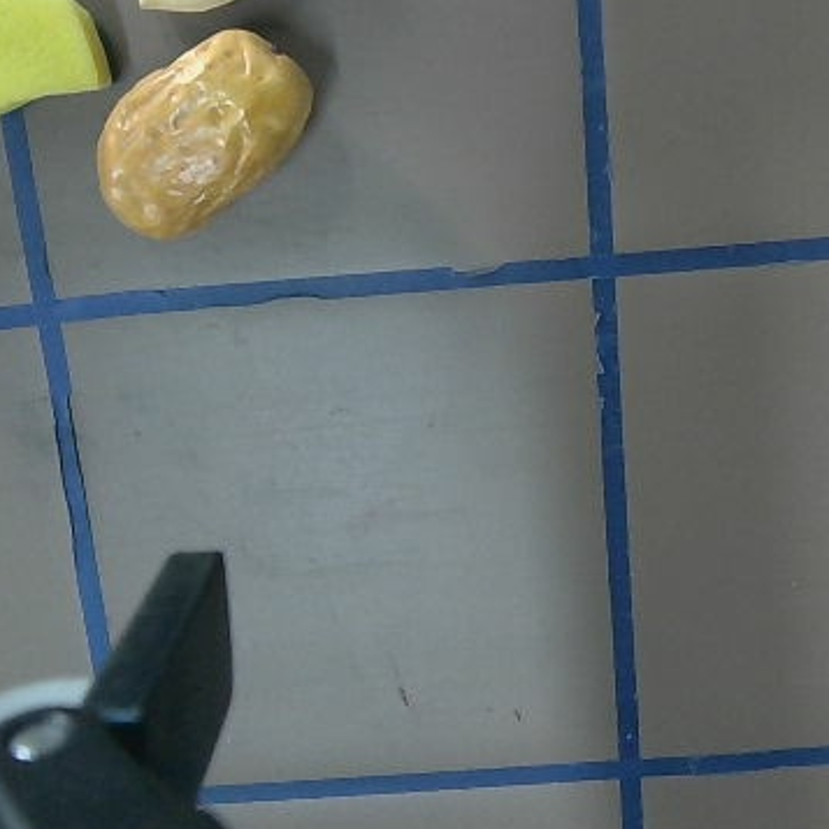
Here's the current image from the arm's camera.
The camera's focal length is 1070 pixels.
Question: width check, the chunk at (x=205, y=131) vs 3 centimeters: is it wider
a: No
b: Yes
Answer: b: Yes

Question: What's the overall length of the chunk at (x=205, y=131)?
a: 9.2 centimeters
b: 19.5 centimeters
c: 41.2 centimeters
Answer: a: 9.2 centimeters

